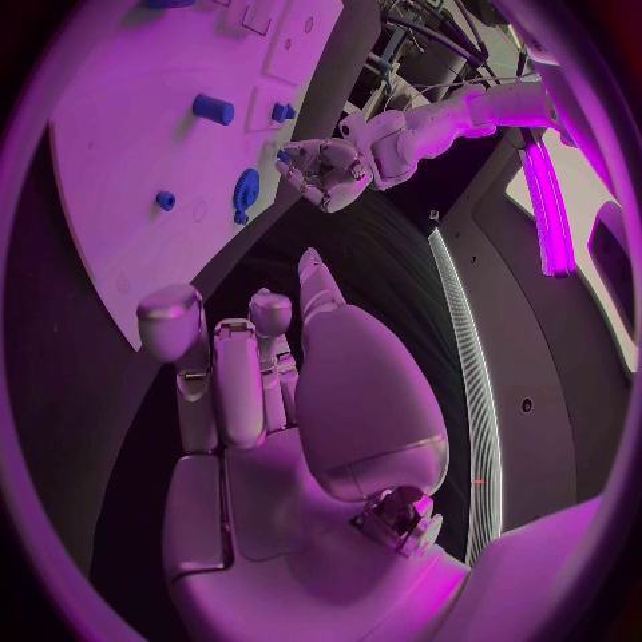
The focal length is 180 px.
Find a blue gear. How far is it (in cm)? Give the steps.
Location: (246, 193)
Edge pixels: (236, 221), (254, 169)
Apparent span = sqrt((254 - 236)**2 + (221 - 169)**2) = 55 px
True span ~ 7.7 cm
Distance = focal length * true span / apparent span = 180 * 7.7 / 55 = 25.2 cm
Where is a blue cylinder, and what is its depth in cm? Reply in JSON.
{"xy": [166, 199], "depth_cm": 10.8}
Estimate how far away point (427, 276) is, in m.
1.89
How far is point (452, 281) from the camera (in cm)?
202.5
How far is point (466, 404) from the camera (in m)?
1.18
